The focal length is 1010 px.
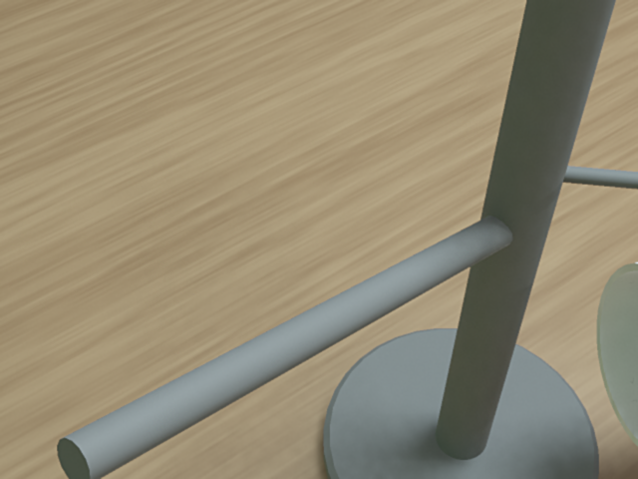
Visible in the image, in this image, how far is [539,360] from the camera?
0.520 m

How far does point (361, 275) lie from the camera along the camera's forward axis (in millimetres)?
572

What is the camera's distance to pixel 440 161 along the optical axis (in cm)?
63.4

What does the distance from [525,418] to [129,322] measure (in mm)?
215

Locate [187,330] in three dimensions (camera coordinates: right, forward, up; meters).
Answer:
(-0.071, 0.545, -0.049)

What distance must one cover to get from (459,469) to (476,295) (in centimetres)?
12.1

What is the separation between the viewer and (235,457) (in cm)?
49.6

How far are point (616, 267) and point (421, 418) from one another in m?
0.163

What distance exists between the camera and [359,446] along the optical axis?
486mm

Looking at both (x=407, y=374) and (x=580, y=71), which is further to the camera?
(x=407, y=374)

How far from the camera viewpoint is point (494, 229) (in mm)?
353

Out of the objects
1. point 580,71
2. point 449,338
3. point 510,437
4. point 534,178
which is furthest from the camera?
point 449,338

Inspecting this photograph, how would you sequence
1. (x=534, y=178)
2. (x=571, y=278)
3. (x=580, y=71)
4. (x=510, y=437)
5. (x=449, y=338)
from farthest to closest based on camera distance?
(x=571, y=278), (x=449, y=338), (x=510, y=437), (x=534, y=178), (x=580, y=71)

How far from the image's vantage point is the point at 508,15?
733 mm

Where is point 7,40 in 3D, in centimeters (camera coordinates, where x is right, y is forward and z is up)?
(-21.6, 70.2, 13.8)

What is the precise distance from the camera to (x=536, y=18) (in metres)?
0.295

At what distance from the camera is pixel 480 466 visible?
480 mm

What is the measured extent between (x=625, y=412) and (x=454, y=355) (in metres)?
0.073

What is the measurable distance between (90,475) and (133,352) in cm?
30.7

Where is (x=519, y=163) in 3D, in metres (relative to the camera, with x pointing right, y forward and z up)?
(0.066, 0.334, 0.025)

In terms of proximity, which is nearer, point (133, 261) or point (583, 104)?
point (583, 104)

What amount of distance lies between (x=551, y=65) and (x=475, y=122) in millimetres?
358
